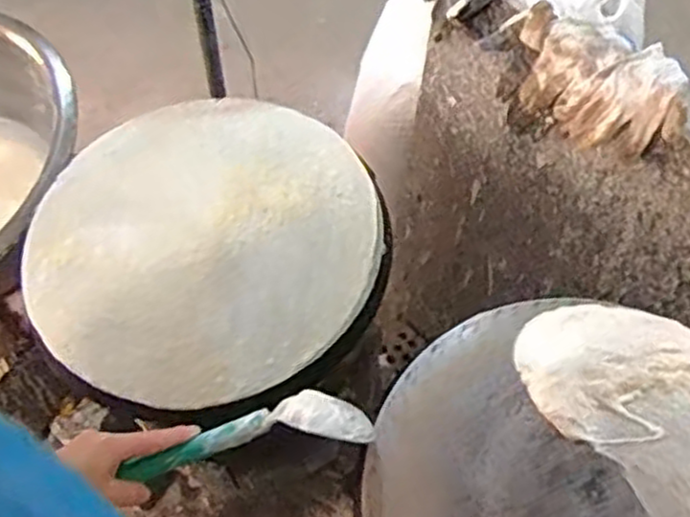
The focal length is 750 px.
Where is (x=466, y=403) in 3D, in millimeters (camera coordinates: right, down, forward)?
(114, 136, 702)

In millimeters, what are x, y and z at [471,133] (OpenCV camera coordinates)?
(192, -189, 1137)

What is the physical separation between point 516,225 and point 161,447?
0.704 metres

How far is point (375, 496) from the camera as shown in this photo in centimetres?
67.7

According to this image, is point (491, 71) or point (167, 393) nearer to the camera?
point (167, 393)

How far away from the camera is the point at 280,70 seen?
7.513 feet

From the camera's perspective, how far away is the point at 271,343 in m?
0.743

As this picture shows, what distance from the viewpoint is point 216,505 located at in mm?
1503

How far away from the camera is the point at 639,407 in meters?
0.683

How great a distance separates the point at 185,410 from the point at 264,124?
348 millimetres

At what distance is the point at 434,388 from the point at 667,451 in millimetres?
212

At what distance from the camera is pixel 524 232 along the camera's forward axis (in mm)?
1141

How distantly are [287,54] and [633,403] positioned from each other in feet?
6.090

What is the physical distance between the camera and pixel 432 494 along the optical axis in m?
0.668

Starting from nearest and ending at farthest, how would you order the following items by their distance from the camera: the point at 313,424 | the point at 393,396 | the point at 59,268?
1. the point at 313,424
2. the point at 393,396
3. the point at 59,268

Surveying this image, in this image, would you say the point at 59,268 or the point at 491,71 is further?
the point at 491,71

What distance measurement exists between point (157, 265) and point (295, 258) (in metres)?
0.148

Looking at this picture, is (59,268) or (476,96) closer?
(59,268)

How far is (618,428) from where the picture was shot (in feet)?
2.214

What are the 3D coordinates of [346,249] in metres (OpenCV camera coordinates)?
(0.001, -0.010, 0.789)

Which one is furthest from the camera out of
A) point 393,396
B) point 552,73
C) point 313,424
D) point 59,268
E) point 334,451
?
point 334,451

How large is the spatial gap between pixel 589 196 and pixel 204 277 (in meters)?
0.518

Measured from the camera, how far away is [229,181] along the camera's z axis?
0.843 m
